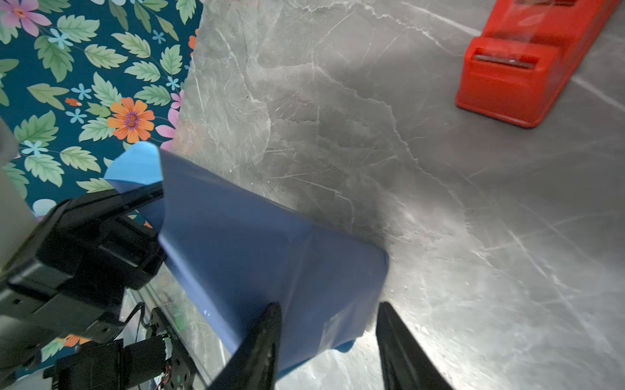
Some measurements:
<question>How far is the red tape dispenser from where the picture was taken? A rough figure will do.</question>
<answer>Approximately 121 millimeters.</answer>
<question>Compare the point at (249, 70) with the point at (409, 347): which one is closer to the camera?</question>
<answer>The point at (409, 347).</answer>
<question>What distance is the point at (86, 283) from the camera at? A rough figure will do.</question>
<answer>Approximately 138 millimeters.</answer>
